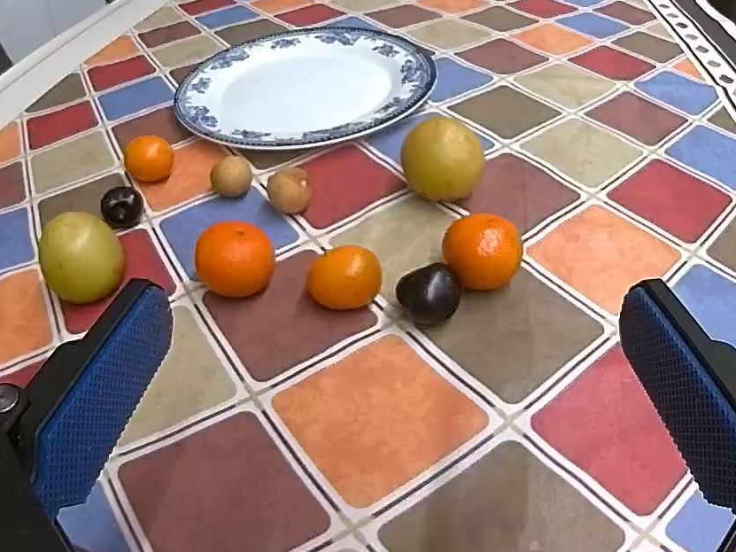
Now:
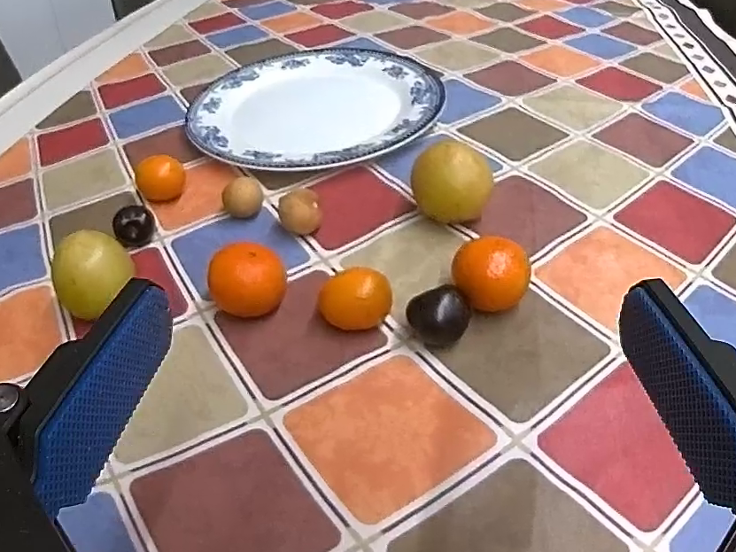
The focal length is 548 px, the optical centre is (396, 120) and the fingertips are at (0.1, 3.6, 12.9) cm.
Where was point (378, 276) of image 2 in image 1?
[367, 254]
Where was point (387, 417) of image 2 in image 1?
[377, 399]
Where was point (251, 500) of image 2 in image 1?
[241, 485]
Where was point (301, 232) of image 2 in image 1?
[290, 211]
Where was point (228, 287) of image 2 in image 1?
[216, 266]
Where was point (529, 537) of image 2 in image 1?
[522, 521]
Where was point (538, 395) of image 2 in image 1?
[530, 375]
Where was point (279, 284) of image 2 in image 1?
[267, 264]
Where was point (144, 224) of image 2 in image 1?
[132, 205]
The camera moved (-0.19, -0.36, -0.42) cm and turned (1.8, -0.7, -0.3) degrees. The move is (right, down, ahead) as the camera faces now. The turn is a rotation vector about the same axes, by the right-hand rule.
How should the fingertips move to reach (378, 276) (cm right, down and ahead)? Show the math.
Match in image 1: (367, 254)
Lens distortion: small
Without the rotation = (367, 254) rotated by (-1.8, 0.7, 0.3) degrees = (373, 272)
Disparity in x = 373 - 378 = -5 px, too small to triangulate
Depth ≈ 25.6 cm
Right of the camera ≈ -0.8 cm
Down from the camera ≈ 7.5 cm
From the fingertips = (right, down, depth) - fingertips = (-0.8, 7.5, 25.6) - (0.1, 3.6, 12.9) = (-0.9, 3.9, 12.7) cm
Would closing now pinch that exact spot? no
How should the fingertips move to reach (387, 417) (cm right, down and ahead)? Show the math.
Match in image 1: (377, 399)
Lens distortion: too large to triangulate
Depth ≈ 21.1 cm
Right of the camera ≈ -0.4 cm
Down from the camera ≈ 12.8 cm
From the fingertips = (right, down, depth) - fingertips = (-0.4, 12.8, 21.1) - (0.1, 3.6, 12.9) = (-0.5, 9.2, 8.2) cm
Would closing now pinch that exact spot? no
